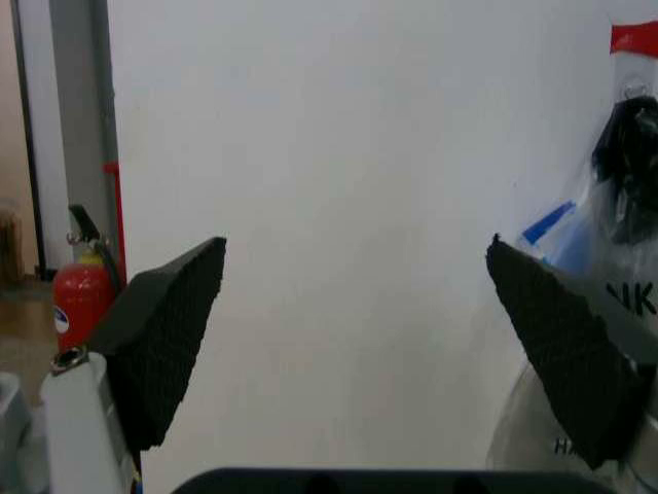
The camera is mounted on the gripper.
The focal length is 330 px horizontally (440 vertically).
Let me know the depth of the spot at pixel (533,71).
443 millimeters.
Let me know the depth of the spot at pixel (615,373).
72 millimeters.
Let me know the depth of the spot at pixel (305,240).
538 millimeters.
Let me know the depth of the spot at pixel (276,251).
551 millimeters.
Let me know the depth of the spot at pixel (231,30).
526 millimeters.
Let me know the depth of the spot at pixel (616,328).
75 millimeters.
